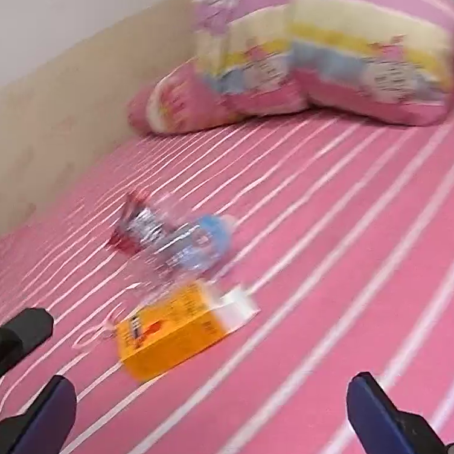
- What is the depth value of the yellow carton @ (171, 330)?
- Its depth is about 374 millimeters.
